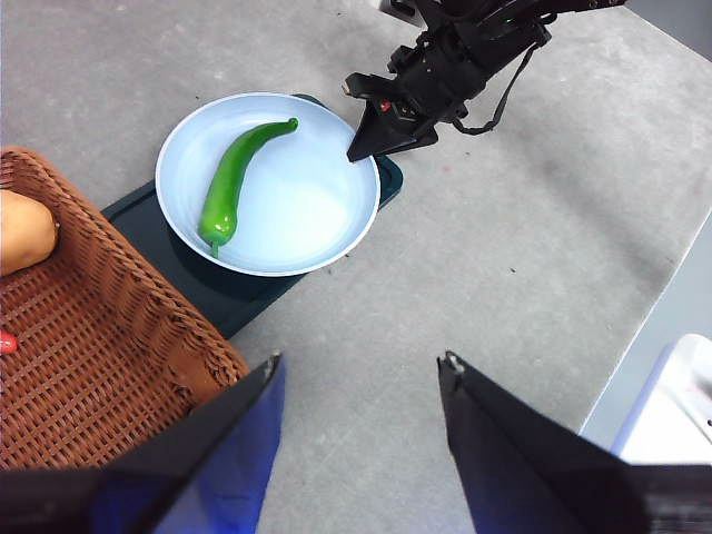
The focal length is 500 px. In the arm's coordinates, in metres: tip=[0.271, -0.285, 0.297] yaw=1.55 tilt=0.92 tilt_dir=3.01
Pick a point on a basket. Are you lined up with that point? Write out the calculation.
Basket: at (90, 368)
Spot straight below the gripper: (311, 506)
Error right in the image ≈ -0.168 m
Error up in the image ≈ 0.089 m
Image right, in the arm's axes = (cos(yaw), sin(yaw)) = (cos(1.55), sin(1.55)) = (0.021, 1.000)
Image up, in the arm's axes = (-sin(yaw), cos(yaw)) = (-1.000, 0.021)
Move = error right × image right + error up × image up = -0.168 × (0.021, 1.000) + 0.089 × (-1.000, 0.021) = (-0.093, -0.166) m
New position = tip + move = (0.271, -0.285) + (-0.093, -0.166) = (0.178, -0.451) m
Distance to move = √((-0.093)² + (-0.166)²) = 0.190 m
Lined up (within 0.02 m)? 0.190 ≥ 0.02, so no
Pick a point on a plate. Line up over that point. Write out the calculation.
Plate: at (302, 223)
Spot straight below the gripper: (311, 506)
Error right in the image ≈ -0.022 m
Error up in the image ≈ 0.244 m
Image right, in the arm's axes = (cos(yaw), sin(yaw)) = (cos(1.55), sin(1.55)) = (0.021, 1.000)
Image up, in the arm's axes = (-sin(yaw), cos(yaw)) = (-1.000, 0.021)
Move = error right × image right + error up × image up = -0.022 × (0.021, 1.000) + 0.244 × (-1.000, 0.021) = (-0.244, -0.017) m
New position = tip + move = (0.271, -0.285) + (-0.244, -0.017) = (0.027, -0.302) m
Distance to move = √((-0.244)² + (-0.017)²) = 0.245 m
Lined up before moving (within 0.02 m)? 0.245 ≥ 0.02, so no
